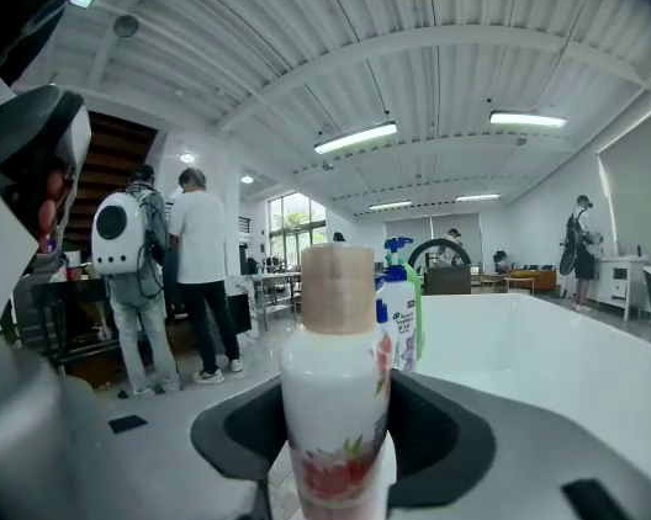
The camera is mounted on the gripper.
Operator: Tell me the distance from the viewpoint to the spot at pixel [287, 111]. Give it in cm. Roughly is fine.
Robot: 198 cm
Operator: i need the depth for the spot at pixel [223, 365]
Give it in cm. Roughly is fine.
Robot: 131 cm
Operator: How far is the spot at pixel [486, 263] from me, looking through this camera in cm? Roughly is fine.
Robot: 374 cm
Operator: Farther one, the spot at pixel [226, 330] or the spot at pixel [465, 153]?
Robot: The spot at pixel [465, 153]
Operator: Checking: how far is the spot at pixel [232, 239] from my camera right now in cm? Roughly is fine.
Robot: 216 cm
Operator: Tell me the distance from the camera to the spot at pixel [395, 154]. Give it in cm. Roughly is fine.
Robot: 275 cm
